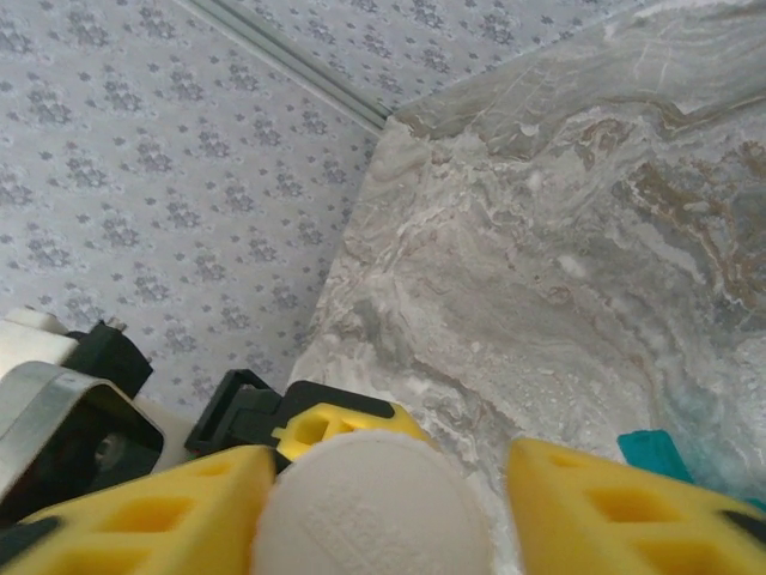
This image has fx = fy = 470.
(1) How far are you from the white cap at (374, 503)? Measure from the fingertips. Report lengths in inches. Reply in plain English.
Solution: The white cap at (374, 503) lies roughly 0.5 inches from the fingertips.
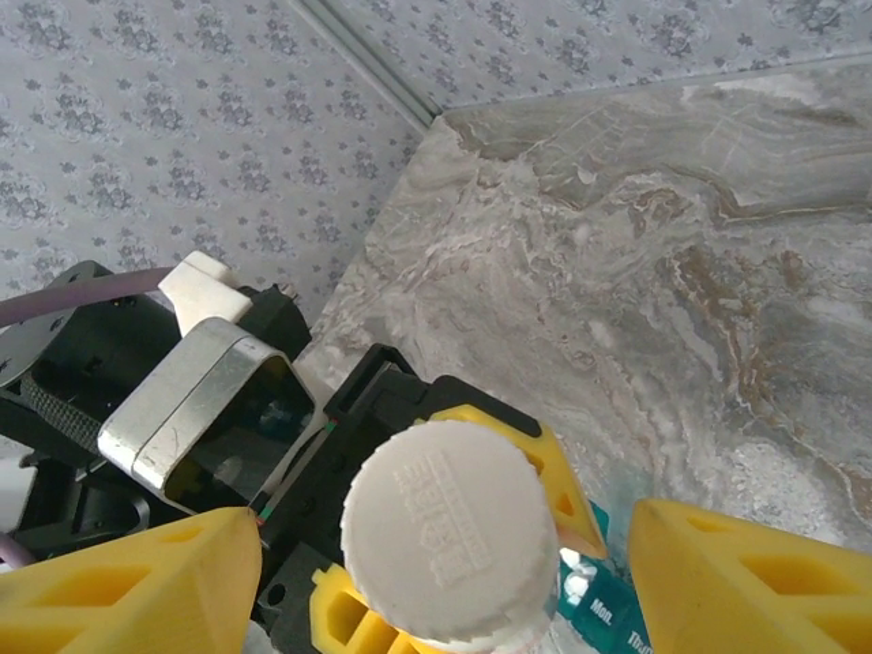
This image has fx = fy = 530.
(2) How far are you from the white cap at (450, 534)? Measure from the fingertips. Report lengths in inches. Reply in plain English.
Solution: The white cap at (450, 534) lies roughly 0.2 inches from the fingertips.
